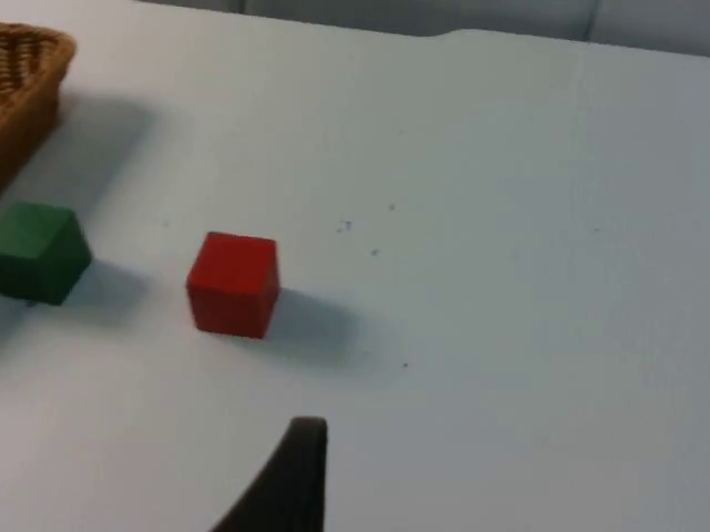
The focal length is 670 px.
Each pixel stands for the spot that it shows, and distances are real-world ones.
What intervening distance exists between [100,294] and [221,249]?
0.353 feet

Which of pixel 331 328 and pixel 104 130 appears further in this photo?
pixel 104 130

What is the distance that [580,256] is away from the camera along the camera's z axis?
0.526m

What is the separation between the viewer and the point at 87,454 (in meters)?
0.416

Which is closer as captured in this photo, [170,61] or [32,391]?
[32,391]

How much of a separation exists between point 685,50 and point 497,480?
0.578 meters

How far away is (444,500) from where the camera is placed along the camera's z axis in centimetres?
39.8

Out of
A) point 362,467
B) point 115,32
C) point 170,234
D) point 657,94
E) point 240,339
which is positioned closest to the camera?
point 362,467

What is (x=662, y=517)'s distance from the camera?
39.3 cm

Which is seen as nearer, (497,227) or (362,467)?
(362,467)

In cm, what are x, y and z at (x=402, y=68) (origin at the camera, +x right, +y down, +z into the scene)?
(4.9, -22.2, 69.3)

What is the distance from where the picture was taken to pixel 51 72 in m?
0.567

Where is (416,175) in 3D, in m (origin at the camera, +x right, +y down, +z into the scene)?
(0.054, -0.096, 0.586)

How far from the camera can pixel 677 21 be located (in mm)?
728

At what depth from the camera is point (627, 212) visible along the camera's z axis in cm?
55.8

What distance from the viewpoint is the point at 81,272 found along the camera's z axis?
0.505 meters

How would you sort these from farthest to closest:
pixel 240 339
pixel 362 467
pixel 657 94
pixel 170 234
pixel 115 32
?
pixel 115 32, pixel 657 94, pixel 170 234, pixel 240 339, pixel 362 467

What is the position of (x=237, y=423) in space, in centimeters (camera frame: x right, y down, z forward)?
(-7.4, 8.8, 42.9)

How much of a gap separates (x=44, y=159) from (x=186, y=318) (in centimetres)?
23.0

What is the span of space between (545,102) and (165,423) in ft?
1.513

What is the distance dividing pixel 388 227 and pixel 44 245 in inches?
9.92

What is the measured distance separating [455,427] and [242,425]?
0.135 meters

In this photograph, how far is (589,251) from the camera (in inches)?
20.85
